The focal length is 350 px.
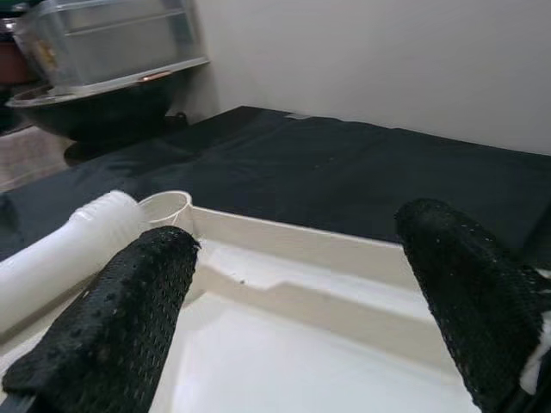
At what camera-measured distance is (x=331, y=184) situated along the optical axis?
0.374 metres

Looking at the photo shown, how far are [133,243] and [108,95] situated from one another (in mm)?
654

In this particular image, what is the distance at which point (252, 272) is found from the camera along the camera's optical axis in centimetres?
26.1

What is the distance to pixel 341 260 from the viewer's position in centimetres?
24.6

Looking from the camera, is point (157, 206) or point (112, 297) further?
point (157, 206)

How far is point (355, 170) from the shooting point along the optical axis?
1.297 ft

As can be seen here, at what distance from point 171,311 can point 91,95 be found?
653 millimetres

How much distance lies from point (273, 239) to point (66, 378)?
0.730 ft

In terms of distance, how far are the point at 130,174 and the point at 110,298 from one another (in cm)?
45.8

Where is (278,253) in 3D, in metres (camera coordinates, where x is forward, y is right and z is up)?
(0.272, -0.001, -0.037)

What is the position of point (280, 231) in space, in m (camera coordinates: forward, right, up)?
(0.268, 0.000, -0.020)

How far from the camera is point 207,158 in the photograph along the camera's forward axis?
19.18 inches

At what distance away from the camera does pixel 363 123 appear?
1.725 ft

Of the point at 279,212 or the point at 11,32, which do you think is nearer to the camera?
the point at 279,212

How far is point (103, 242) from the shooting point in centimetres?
23.8

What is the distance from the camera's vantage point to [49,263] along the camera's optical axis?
22.1 centimetres

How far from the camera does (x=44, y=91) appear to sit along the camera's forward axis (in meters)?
0.747

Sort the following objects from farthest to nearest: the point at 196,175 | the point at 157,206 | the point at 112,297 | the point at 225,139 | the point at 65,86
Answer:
1. the point at 65,86
2. the point at 225,139
3. the point at 196,175
4. the point at 157,206
5. the point at 112,297

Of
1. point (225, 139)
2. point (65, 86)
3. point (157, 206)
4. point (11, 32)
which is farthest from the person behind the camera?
point (11, 32)

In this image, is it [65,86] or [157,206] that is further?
[65,86]

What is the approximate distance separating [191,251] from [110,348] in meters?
0.041

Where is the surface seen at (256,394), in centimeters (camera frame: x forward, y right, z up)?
(18.4, -1.2, -10.0)

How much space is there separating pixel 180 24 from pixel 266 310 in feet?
2.158
